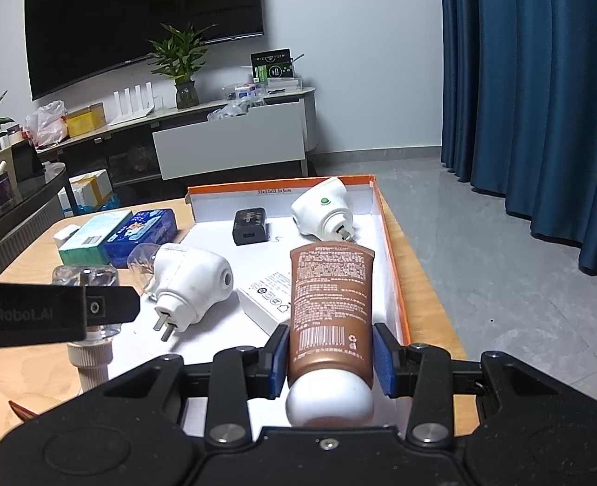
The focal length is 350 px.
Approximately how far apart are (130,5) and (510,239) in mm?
2037

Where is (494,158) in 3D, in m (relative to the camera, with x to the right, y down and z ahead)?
(0.831, -0.369, 1.282)

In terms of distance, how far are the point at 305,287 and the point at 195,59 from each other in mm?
1568

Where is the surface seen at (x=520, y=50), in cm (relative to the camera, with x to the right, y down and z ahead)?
(77.9, -70.7, 92.0)

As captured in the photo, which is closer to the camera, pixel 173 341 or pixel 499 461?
pixel 499 461

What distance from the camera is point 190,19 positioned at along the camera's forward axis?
139.5cm

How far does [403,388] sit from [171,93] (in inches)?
73.03

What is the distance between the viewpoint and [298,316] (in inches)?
5.42

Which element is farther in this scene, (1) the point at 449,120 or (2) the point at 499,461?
(1) the point at 449,120

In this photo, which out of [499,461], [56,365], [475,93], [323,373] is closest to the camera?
[499,461]

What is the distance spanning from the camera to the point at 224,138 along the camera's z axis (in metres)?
1.316

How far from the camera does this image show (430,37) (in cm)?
147.8

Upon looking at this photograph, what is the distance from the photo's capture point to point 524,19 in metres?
0.835

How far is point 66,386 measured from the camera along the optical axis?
0.215m

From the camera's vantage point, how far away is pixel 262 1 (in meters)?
1.423

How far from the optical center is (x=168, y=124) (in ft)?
4.539

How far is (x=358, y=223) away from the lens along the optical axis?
38.6 centimetres

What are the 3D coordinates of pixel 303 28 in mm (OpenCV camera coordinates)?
(4, -1074, 1504)

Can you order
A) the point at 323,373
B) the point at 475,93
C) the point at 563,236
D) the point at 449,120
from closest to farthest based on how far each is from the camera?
the point at 323,373 < the point at 563,236 < the point at 475,93 < the point at 449,120

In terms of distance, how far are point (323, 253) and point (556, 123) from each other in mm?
1096

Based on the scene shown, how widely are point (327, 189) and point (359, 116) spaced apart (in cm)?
154.9

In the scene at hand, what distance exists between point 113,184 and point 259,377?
1.653 metres

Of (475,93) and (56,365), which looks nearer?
(56,365)
